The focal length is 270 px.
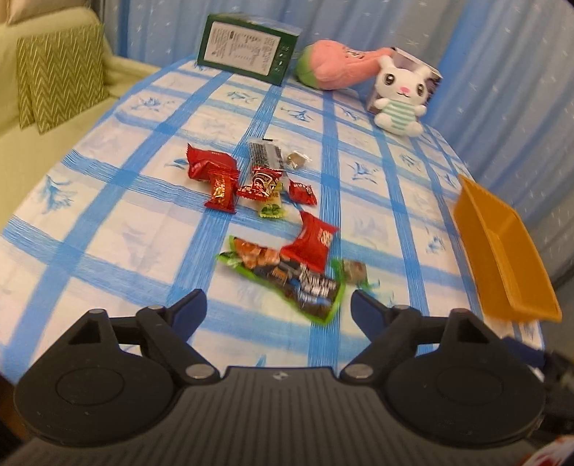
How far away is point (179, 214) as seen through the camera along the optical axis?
0.831 ft

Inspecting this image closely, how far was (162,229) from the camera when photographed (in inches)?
9.30

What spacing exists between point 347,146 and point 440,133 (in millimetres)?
603

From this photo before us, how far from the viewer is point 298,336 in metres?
0.216

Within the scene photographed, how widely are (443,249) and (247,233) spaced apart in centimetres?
29.3

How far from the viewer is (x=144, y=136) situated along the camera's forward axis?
1.009 feet

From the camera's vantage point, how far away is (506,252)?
0.431 metres

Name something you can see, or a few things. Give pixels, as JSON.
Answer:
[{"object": "sofa", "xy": [18, 135]}]

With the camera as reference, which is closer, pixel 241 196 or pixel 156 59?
pixel 241 196

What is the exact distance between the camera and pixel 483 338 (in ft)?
0.221

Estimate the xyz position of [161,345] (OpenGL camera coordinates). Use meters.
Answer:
(-0.036, -0.033, -0.069)

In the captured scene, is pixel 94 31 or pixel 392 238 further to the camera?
pixel 94 31

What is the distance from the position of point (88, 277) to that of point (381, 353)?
223mm

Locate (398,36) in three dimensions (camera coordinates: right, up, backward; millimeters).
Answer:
(342, 587, -606)

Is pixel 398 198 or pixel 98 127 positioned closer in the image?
pixel 98 127

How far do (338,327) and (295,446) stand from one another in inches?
8.05

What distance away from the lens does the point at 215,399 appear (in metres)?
0.050

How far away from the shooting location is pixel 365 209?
14.03 inches
